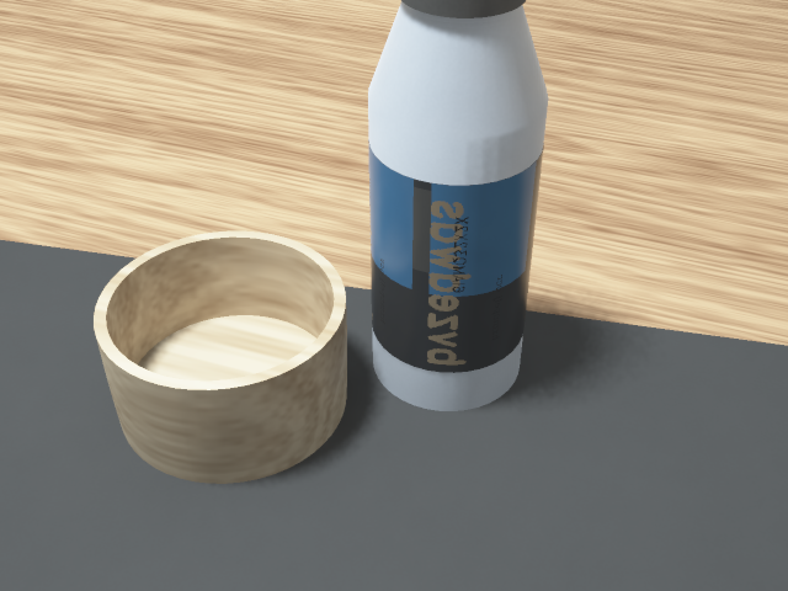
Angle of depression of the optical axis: 39 deg
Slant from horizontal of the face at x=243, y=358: 0 deg
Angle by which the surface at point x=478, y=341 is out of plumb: 0 deg
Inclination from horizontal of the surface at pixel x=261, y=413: 89 deg
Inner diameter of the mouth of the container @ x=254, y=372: 6.0 cm
